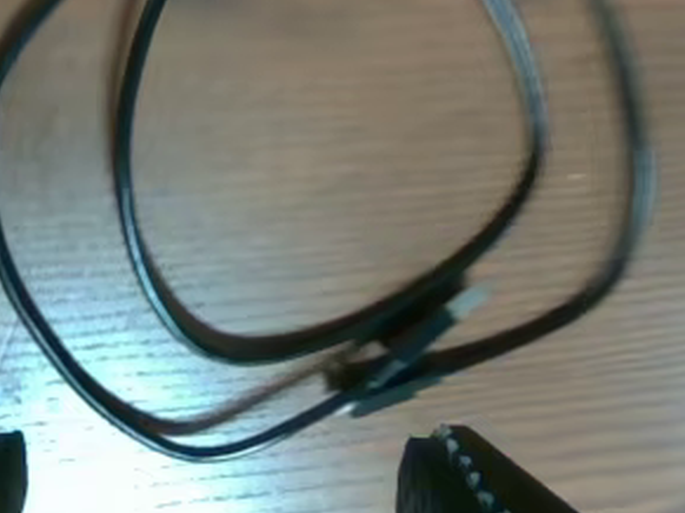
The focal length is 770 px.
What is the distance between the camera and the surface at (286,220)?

0.217m

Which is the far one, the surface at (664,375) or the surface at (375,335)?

The surface at (664,375)

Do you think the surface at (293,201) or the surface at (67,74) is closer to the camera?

The surface at (67,74)

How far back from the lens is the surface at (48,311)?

0.196m

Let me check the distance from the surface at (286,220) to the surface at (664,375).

0.157m

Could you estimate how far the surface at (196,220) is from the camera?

0.206m

